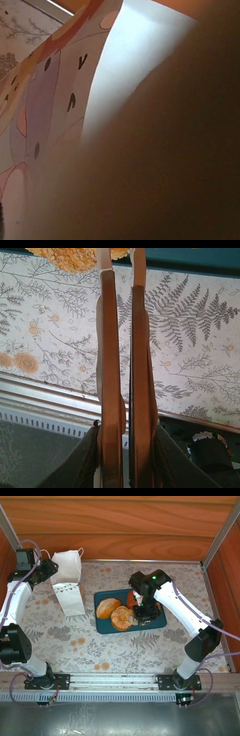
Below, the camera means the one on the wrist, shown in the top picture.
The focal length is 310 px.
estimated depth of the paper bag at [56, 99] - 12 centimeters
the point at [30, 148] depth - 12 centimeters
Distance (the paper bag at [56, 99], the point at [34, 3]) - 35 centimeters
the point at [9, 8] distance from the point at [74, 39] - 30 centimeters
